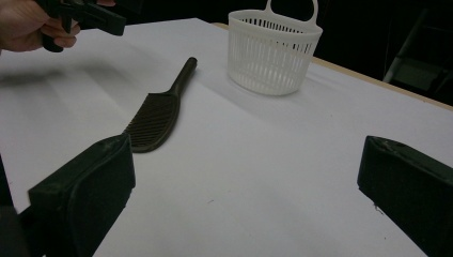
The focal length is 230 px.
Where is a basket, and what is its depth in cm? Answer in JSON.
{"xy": [272, 40], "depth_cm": 29.9}
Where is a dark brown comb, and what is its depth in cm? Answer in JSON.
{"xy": [150, 126], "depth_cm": 25.8}
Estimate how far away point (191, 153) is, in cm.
23.8
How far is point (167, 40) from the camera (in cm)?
52.6
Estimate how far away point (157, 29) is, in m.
0.587
